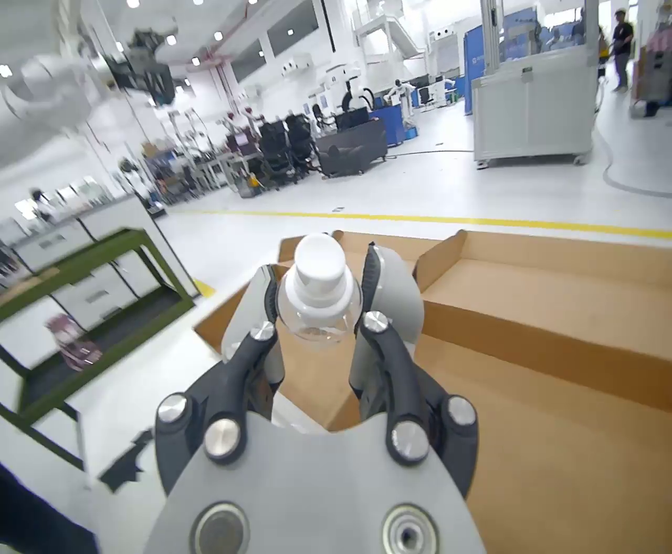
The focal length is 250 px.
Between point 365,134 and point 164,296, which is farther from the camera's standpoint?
point 365,134

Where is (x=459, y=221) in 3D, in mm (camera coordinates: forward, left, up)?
(1682, -920, 315)

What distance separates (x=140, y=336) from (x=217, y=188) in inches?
223.81

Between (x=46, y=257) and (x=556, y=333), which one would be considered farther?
(x=46, y=257)

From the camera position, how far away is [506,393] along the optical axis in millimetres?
271

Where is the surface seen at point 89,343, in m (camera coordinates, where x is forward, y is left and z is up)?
(0.937, 0.912, -0.294)

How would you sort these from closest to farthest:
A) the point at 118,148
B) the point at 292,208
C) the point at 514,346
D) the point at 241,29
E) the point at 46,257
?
the point at 514,346 → the point at 46,257 → the point at 292,208 → the point at 118,148 → the point at 241,29

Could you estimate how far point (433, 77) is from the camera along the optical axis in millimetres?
4328

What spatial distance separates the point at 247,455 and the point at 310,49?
6962 millimetres

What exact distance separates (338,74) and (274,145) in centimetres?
131.6

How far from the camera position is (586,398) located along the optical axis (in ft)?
0.78

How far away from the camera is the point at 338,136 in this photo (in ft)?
10.61

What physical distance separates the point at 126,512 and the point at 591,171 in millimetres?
2776

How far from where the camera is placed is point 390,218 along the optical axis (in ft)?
6.78

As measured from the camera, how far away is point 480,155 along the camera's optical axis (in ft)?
7.18

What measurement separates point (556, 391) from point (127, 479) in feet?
1.51

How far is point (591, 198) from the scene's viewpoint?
1.42 metres

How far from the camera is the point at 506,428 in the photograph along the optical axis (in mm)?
244

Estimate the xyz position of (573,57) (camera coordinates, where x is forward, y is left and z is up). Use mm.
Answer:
(1433, -1668, 1400)

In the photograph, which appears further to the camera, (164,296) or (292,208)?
(292,208)

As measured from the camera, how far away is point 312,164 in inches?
162.74

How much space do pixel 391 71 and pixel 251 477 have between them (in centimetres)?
552.1

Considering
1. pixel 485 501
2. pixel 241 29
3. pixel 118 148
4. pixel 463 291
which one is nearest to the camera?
pixel 485 501
